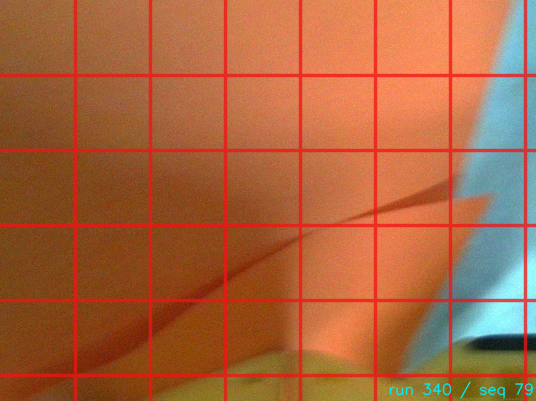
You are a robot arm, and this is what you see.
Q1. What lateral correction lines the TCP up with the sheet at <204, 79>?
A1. 0.010 metres left.

